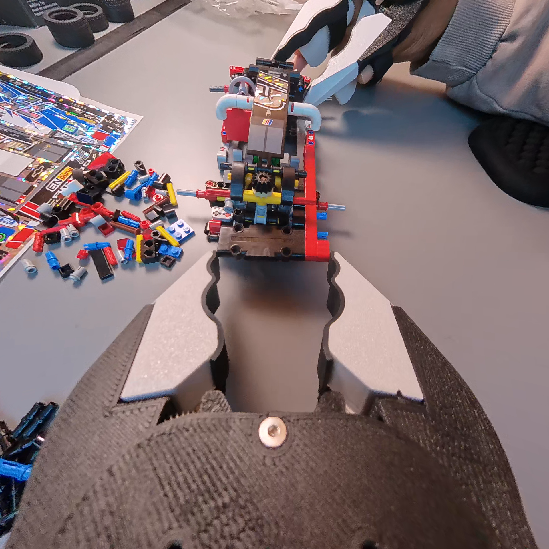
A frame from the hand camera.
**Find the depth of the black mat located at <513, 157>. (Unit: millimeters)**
Maybe 238 millimeters.

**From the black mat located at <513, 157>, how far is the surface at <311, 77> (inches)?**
It comes to 9.9 inches.

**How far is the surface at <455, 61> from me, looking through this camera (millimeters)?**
I'd estimate 259 millimeters.

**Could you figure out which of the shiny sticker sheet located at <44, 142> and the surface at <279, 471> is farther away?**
It's the shiny sticker sheet located at <44, 142>.

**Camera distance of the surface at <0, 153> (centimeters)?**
I'd say 19.3 centimeters.

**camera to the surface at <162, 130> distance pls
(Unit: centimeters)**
I'd estimate 23.3 centimeters.

